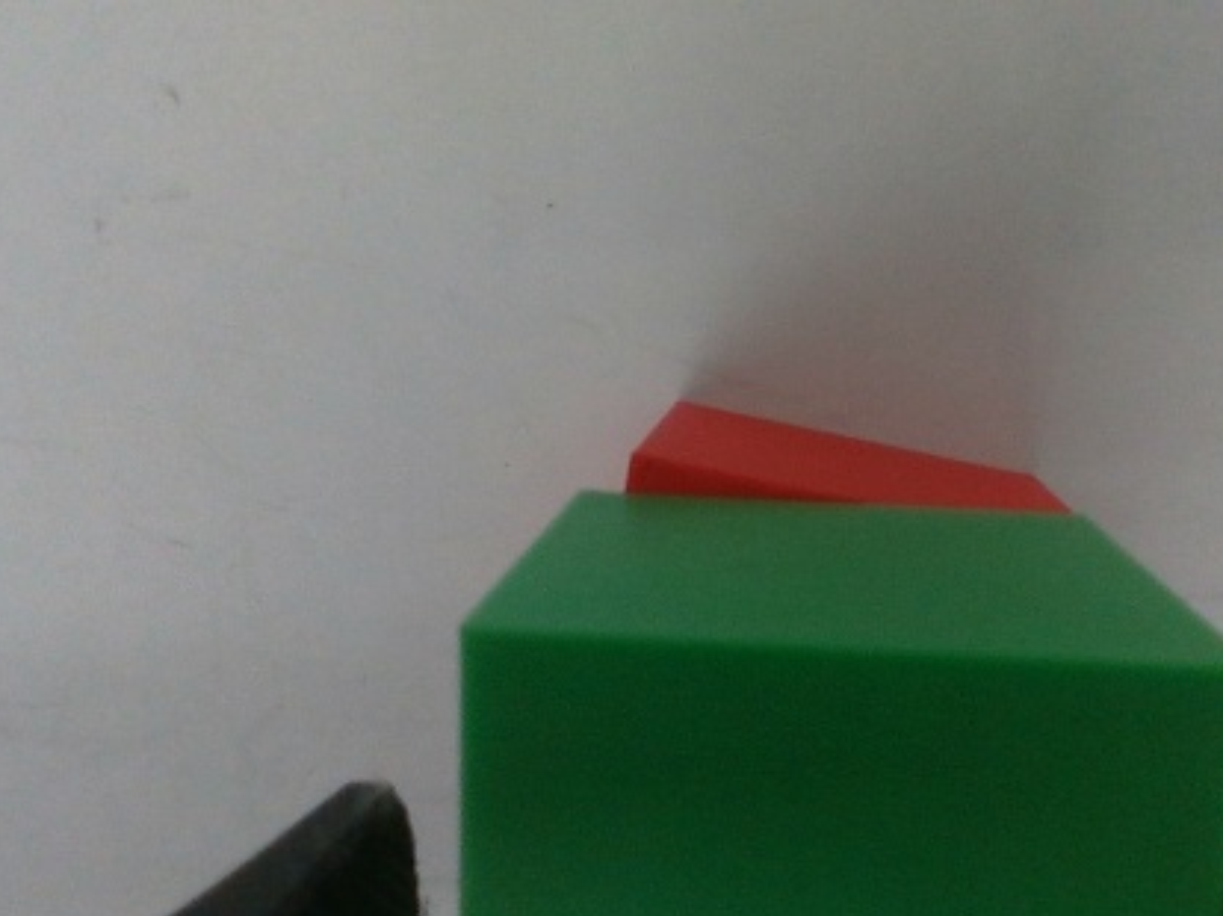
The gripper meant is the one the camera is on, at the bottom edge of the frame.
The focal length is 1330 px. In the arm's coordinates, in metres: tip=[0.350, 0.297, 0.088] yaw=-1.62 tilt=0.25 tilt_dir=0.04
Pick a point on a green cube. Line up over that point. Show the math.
Green cube: at (855, 725)
Spot straight below the gripper: (804, 899)
Gap right in the picture: about 0.003 m
Gap up in the picture: about 0.022 m
Picture right, in the arm's axes = (cos(yaw), sin(yaw)) = (cos(-1.62), sin(-1.62)) = (-0.049, -0.999)
Picture up, in the arm's axes = (-sin(yaw), cos(yaw)) = (0.999, -0.049)
Move = gap right * picture right + gap up * picture up = 0.003 * (-0.049, -0.999) + 0.022 * (0.999, -0.049) = (0.022, -0.004) m
Target = tip + move = (0.350, 0.297) + (0.022, -0.004) = (0.372, 0.293) m
Distance to move = sqrt(0.022^2 + (-0.004)^2) = 0.022 m
Lined up before the move (within 0.02 m)? 0.022 >= 0.02, so no
